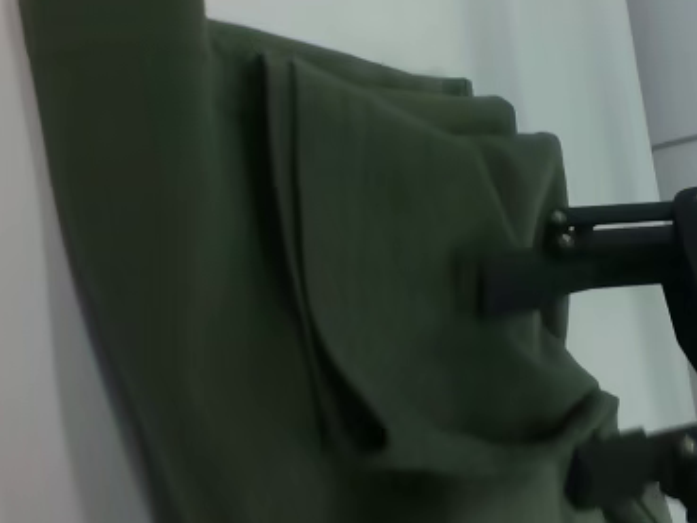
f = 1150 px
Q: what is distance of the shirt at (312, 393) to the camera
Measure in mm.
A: About 301 millimeters.
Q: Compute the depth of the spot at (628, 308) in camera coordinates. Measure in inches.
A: 28.0 inches or so.
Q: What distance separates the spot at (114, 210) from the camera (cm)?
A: Roughly 27.5 centimeters from the viewpoint.
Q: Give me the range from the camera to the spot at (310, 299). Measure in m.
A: Close to 0.302 meters.
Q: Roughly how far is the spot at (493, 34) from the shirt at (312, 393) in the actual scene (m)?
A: Straight line: 0.317 meters.
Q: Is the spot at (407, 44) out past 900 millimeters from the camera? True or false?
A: false
